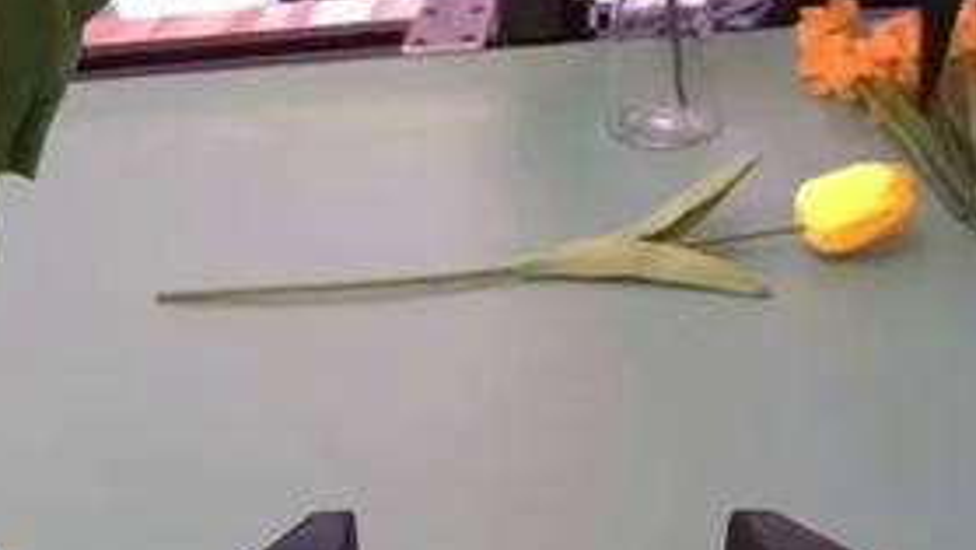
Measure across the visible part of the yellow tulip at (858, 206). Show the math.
Physical size ≈ 4.5 cm
Edge pixels: (800, 226), (910, 189)
Size in the image = √((910 − 800)² + (226 − 189)²) = 116 px
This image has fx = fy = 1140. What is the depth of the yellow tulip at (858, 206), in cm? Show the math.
Distance = focal length × physical size / size in the image = 1140 × 4.5 / 116 = 44.2 cm
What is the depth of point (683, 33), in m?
0.562
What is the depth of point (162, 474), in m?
0.413
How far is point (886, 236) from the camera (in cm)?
47.4
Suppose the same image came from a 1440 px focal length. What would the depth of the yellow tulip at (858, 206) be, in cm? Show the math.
Distance = focal length × physical size / size in the image = 1440 × 4.5 / 116 = 55.9 cm
